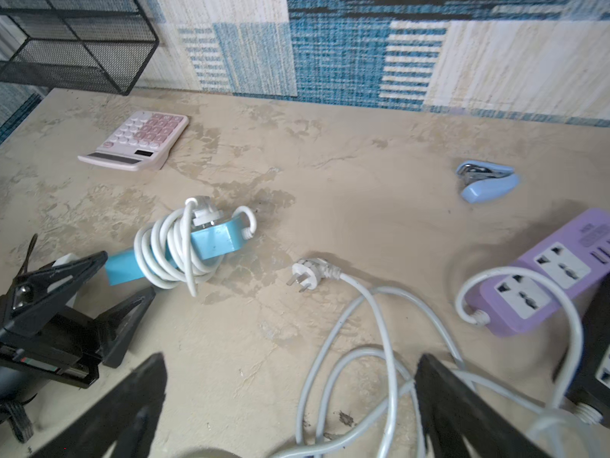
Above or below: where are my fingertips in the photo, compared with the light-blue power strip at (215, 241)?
In the photo, the fingertips are below the light-blue power strip at (215, 241).
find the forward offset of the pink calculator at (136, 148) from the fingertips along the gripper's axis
In the gripper's forward direction, the gap from the tips to the pink calculator at (136, 148) measures 36.6 centimetres.
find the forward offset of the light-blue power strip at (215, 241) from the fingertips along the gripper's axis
In the gripper's forward direction, the gap from the tips to the light-blue power strip at (215, 241) measures 18.3 centimetres.
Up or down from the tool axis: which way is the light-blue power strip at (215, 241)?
In the end effector's frame, pointing straight at the light-blue power strip at (215, 241) requires the gripper to move down.
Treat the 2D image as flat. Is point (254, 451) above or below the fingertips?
Point (254, 451) appears below the fingertips in the 2D image.
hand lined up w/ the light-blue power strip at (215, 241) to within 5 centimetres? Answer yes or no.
No
